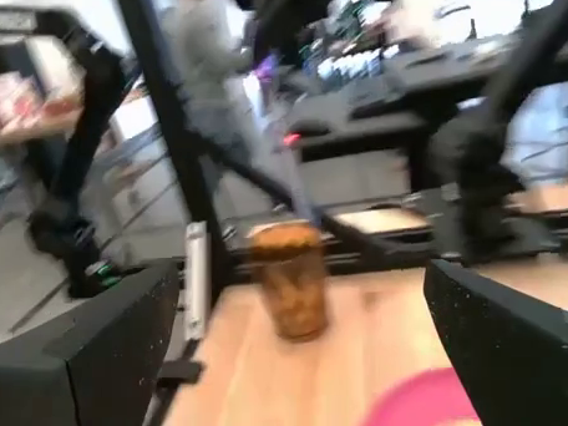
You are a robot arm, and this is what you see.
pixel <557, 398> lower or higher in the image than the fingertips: Lower
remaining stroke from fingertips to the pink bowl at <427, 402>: 151 mm
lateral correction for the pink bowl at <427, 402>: Right
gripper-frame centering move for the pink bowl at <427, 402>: 119 mm right, 206 mm down
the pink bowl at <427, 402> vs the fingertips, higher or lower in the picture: Lower
